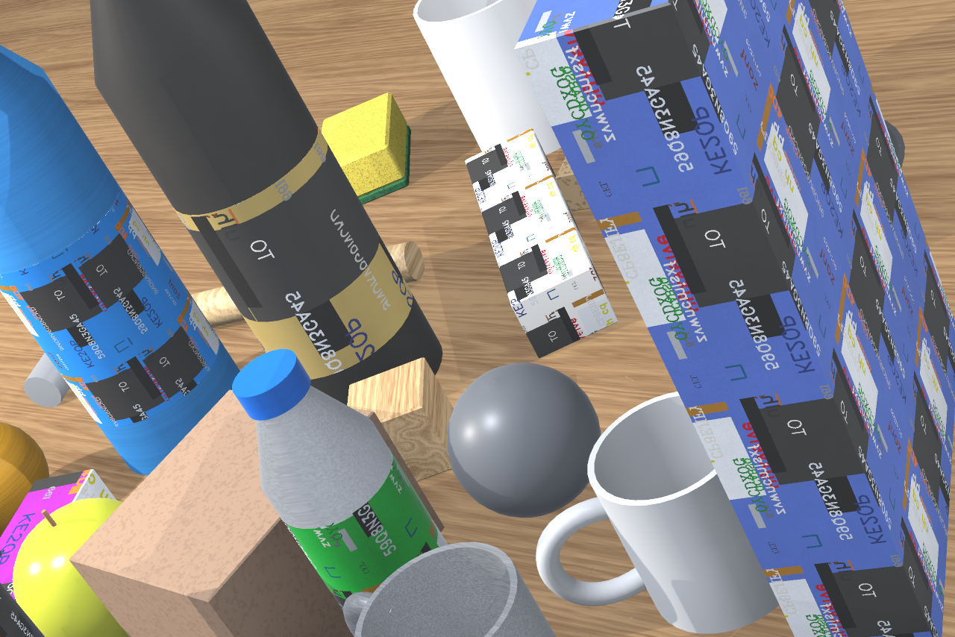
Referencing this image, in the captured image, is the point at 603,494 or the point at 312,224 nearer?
the point at 603,494

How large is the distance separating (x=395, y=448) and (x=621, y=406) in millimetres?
122

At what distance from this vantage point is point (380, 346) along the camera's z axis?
89.5cm

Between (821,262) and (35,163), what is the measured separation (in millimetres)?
467

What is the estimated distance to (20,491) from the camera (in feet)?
3.15

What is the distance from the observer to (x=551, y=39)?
1.610 ft

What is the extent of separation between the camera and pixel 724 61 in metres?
0.51

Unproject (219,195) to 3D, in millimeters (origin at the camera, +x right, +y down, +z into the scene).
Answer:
(-131, -63, 833)

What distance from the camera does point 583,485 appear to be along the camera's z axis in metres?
0.76

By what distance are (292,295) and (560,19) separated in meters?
0.40

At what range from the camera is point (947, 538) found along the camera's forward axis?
0.66m

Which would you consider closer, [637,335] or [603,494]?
[603,494]

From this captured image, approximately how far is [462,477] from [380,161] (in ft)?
1.33

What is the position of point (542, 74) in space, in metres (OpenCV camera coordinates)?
(0.020, -0.074, 0.499)

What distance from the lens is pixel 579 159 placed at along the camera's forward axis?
0.52 m

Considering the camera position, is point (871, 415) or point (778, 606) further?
point (778, 606)

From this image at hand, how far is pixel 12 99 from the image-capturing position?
2.810 ft
